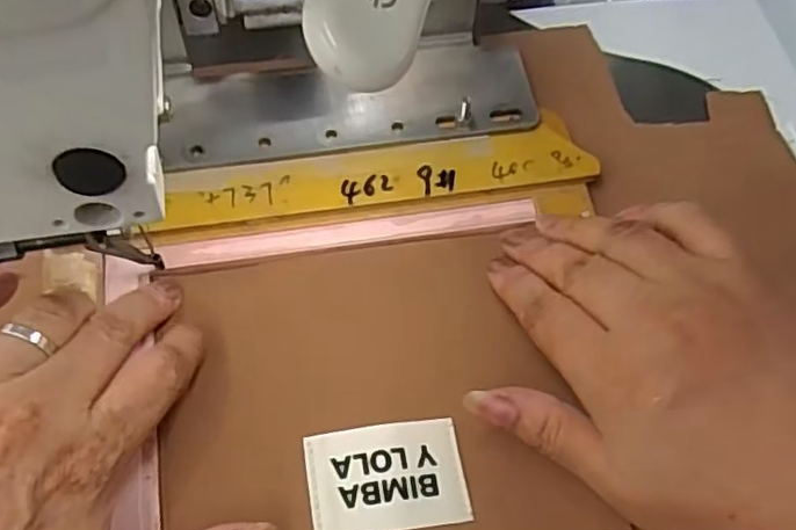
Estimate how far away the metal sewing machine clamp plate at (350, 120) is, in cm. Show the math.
Opposite edges: (159, 127), (529, 82)
Physical size ≈ 17.0 cm
Apparent size = √((529 − 159)² + (127 − 82)²) = 373 px
Focal length ≈ 700 px
Distance from the camera = focal length × physical size / apparent size = 700 × 17.0 / 373 = 31.9 cm
